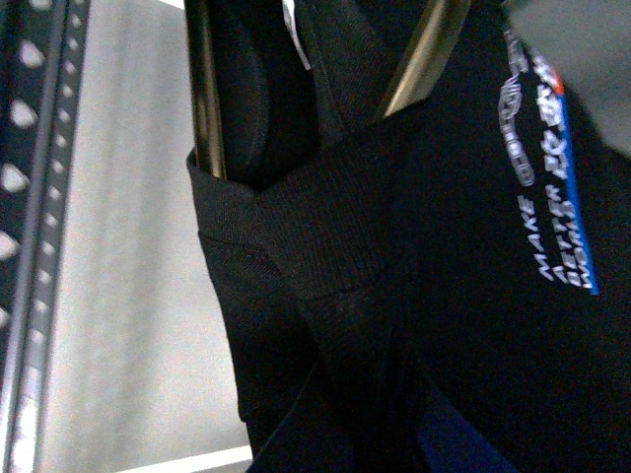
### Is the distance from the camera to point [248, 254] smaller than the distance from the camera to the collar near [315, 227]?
Nope.

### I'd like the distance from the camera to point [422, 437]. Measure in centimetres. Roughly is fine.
Approx. 6 centimetres.

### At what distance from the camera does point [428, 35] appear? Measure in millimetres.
Approx. 77 millimetres.

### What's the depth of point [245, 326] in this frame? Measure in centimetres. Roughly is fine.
Approx. 11 centimetres.

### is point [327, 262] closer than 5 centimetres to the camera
Nope.

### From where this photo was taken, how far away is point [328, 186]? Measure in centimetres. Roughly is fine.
Approx. 6 centimetres.

